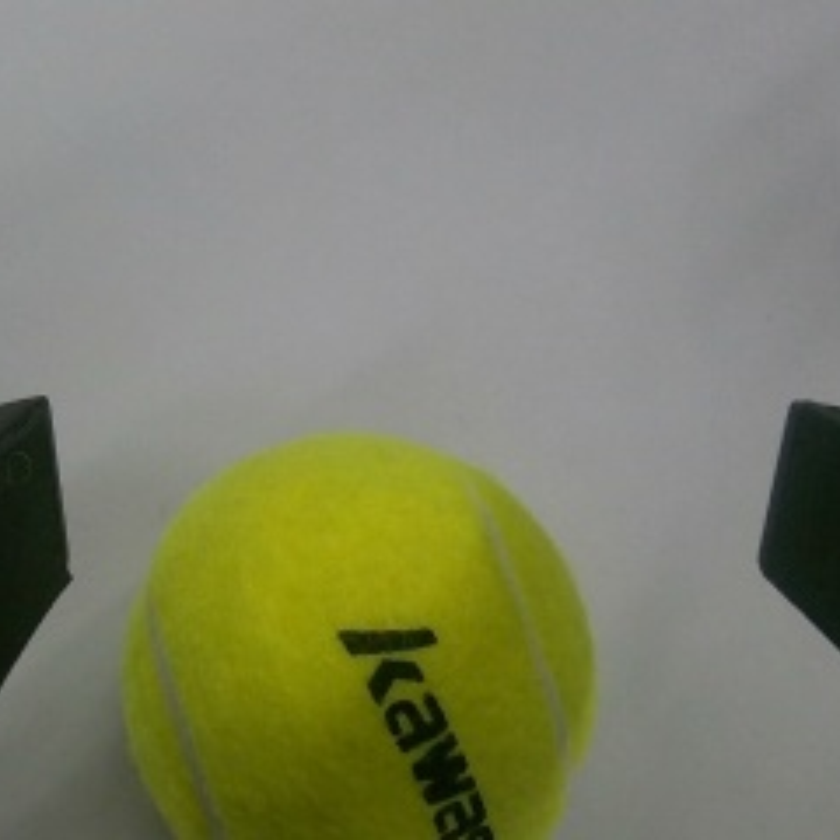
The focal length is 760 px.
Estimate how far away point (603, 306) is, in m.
0.196
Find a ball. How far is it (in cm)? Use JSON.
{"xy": [362, 673], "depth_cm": 8.0}
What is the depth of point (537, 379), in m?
0.181
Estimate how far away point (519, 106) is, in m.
0.223
